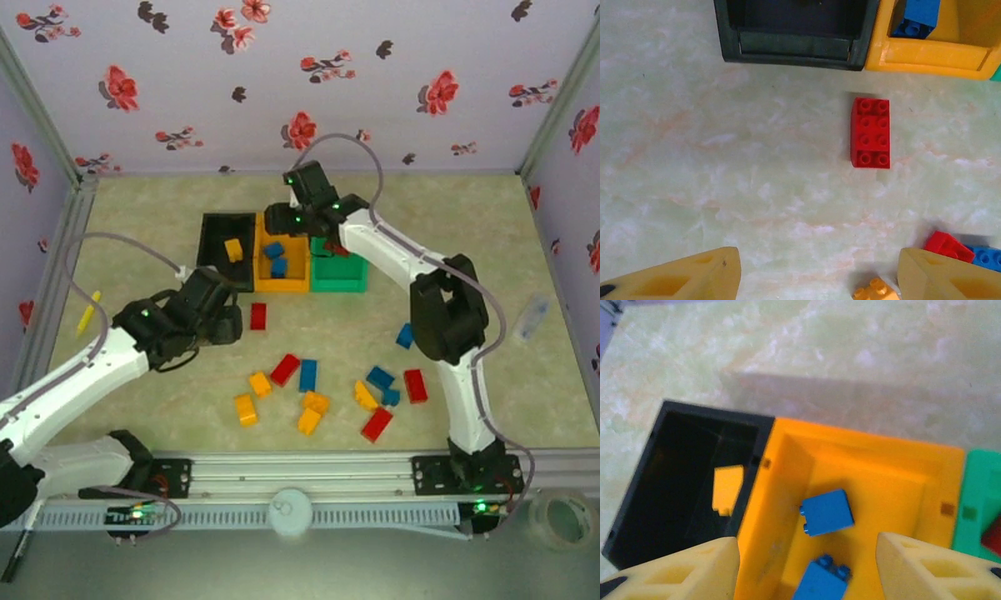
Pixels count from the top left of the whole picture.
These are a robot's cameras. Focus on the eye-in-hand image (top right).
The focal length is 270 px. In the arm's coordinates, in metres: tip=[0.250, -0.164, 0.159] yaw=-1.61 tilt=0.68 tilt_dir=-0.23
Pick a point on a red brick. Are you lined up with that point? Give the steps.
Red brick: at (870, 132)
Spot straight below the gripper: (795, 220)
Error right in the image ≈ 0.062 m
Error up in the image ≈ 0.077 m
Image right, in the arm's axes = (cos(yaw), sin(yaw)) = (cos(-1.61), sin(-1.61)) = (-0.039, -0.999)
Image up, in the arm's axes = (-sin(yaw), cos(yaw)) = (0.999, -0.039)
Move = error right × image right + error up × image up = 0.062 × (-0.039, -0.999) + 0.077 × (0.999, -0.039) = (0.075, -0.065) m
New position = tip + move = (0.250, -0.164) + (0.075, -0.065) = (0.325, -0.229) m
Distance to move = √(0.075² + (-0.065)²) = 0.099 m
Lined up (within 0.02 m)? 0.099 ≥ 0.02, so no
